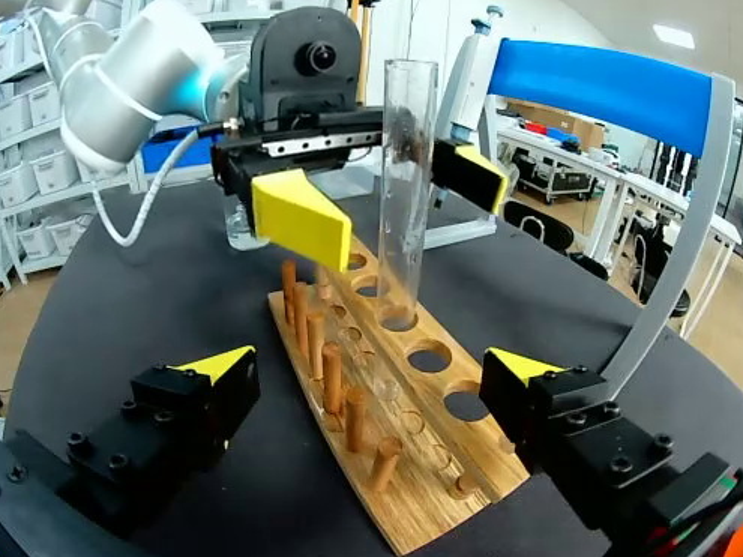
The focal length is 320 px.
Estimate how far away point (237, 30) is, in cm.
155.2
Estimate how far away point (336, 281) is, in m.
0.192
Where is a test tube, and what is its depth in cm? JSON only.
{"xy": [412, 78], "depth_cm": 10.3}
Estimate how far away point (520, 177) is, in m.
3.059
